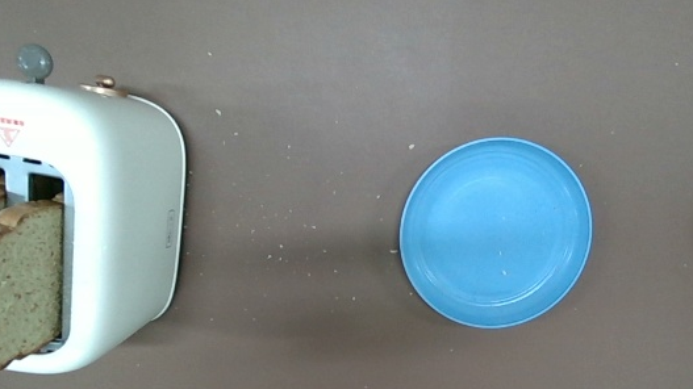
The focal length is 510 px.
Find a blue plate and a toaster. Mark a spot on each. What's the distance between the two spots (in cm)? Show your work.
Blue plate: pixel (497, 220), depth: about 53.7 cm
Toaster: pixel (94, 143), depth: about 36.7 cm
Offset in the image plane: about 33.0 cm
Depth offset = 53.7 - 36.7 = 17.0 cm
Distance = sqrt(offset in the image plane^2 + depth offset^2) = sqrt(33.0^2 + 17.0^2) = 37.1 cm
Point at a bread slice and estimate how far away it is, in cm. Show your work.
Pixel: (15, 251)
Opposite edges: (13, 206), (13, 359)
Span in pixels = 359 - 206 = 153 px
Real span: about 10.7 cm
Distance from the camera = focal length * real span / span in pixels = 510 * 10.7 / 153 = 35.7 cm
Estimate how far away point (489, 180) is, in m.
0.526
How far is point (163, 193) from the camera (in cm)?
46.2
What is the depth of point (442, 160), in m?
0.509
